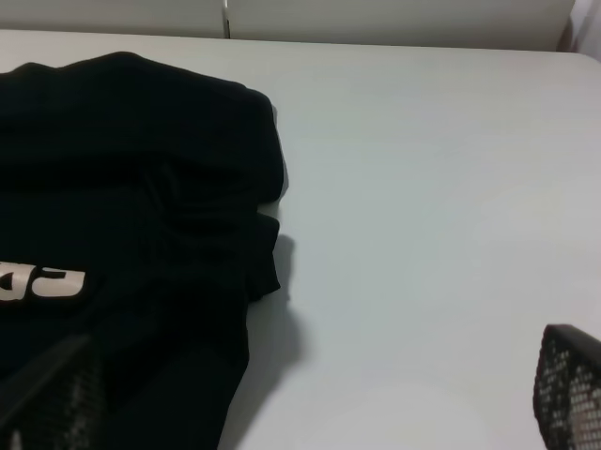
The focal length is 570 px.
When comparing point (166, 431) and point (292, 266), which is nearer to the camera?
point (166, 431)

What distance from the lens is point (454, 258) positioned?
465 millimetres

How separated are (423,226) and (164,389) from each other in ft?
0.821

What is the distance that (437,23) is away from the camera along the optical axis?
2.180 ft

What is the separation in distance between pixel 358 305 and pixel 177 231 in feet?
0.500

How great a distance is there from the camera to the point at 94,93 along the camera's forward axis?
21.19 inches

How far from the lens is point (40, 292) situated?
409mm

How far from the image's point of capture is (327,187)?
51.2 centimetres

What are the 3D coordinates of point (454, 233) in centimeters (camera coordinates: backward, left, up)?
(-48.2, -12.8, -0.7)

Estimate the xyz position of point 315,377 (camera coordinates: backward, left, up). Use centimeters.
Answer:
(-39.5, -0.9, -10.5)

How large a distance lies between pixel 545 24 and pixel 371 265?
0.399 metres

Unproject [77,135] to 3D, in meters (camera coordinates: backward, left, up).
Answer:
(-0.503, 0.196, 0.079)

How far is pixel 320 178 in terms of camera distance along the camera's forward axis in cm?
52.0

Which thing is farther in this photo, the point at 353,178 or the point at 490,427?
the point at 353,178

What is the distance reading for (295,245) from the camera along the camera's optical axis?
469 mm

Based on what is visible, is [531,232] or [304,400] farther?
[531,232]

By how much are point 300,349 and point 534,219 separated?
0.778ft

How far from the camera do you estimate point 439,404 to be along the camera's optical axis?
386 millimetres

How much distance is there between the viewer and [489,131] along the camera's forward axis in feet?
1.867

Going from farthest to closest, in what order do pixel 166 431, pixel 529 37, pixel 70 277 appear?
1. pixel 529 37
2. pixel 70 277
3. pixel 166 431

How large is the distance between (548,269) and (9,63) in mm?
574

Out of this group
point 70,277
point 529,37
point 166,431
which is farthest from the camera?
point 529,37

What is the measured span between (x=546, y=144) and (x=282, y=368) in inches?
13.62
